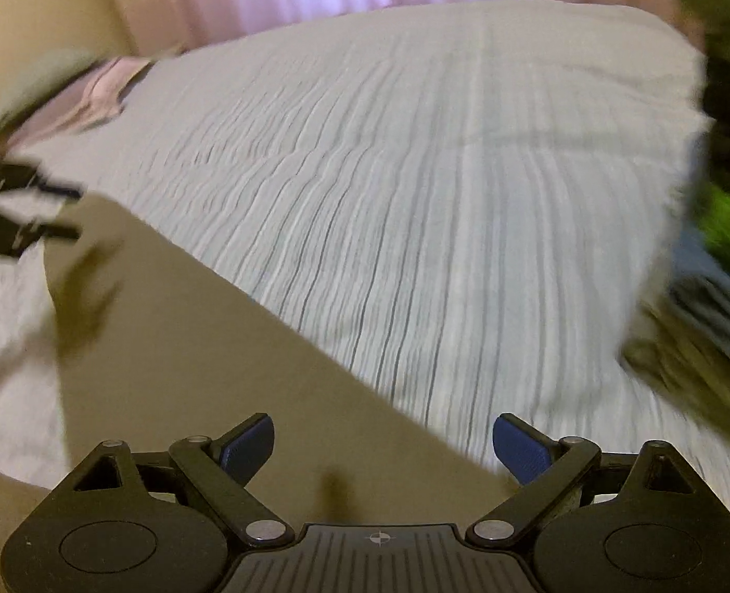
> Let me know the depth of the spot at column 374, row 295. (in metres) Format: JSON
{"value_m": 0.268}
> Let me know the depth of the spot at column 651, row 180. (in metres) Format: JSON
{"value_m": 0.285}
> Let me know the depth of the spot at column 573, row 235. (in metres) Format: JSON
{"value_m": 0.267}
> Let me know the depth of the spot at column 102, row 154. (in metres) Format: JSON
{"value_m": 0.610}
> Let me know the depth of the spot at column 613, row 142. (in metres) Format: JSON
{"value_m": 0.323}
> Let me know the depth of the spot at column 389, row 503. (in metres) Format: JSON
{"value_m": 0.182}
